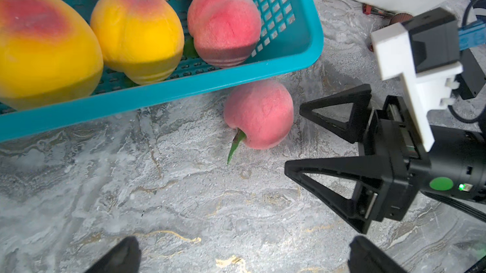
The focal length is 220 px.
**Question:** Relative to the yellow peach at (136, 24), is the camera's pointing error a leftward one?
**Answer:** no

**Question:** Suppose a pointer is wrongly resting on the pink peach at (223, 14) instead of the yellow peach at (136, 24). To fix it, should it slide left or right in the picture?
**Answer:** left

